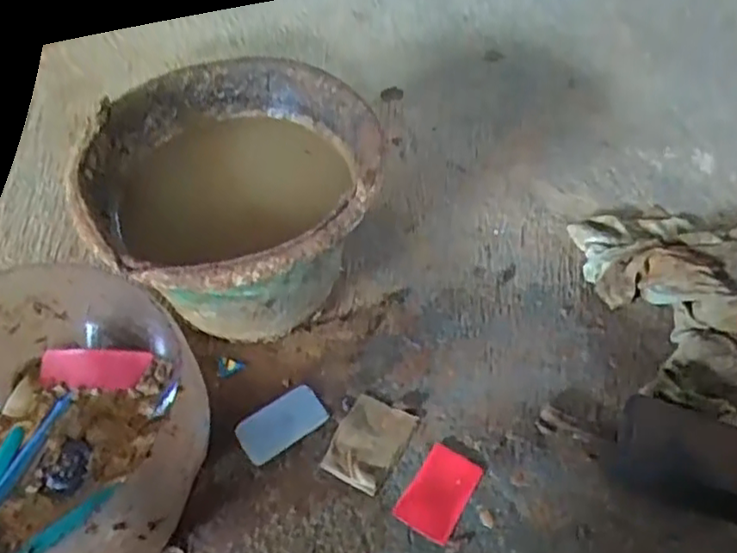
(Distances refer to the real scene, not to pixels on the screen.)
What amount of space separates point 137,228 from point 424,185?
325 millimetres

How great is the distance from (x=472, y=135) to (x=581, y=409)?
15.00 inches

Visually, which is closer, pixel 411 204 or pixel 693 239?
pixel 693 239

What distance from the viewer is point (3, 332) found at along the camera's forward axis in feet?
1.913

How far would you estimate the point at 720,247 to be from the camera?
0.642m

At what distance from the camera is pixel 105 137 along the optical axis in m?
0.604

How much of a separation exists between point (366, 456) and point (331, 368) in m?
0.091

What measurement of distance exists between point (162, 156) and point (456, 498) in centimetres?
41.2

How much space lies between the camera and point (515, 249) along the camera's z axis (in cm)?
71.1

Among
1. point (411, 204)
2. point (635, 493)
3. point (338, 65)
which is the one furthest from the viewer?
point (338, 65)

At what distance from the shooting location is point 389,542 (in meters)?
0.528

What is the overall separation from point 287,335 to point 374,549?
21.2cm

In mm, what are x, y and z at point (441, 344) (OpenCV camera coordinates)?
(69, 64, 644)

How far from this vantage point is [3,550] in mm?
506

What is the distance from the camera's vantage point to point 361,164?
60.0 centimetres

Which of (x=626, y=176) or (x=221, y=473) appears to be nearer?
(x=221, y=473)

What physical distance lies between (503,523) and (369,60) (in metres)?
0.646

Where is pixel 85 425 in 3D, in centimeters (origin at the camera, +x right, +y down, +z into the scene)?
(-23.8, 12.6, 57.2)

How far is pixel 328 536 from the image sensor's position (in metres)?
0.530

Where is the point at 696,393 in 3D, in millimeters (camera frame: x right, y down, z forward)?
(279, 99, 579)

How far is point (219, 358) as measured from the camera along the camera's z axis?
627mm

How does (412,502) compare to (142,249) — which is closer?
(412,502)

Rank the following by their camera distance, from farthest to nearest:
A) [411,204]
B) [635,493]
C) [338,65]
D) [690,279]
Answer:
[338,65], [411,204], [690,279], [635,493]
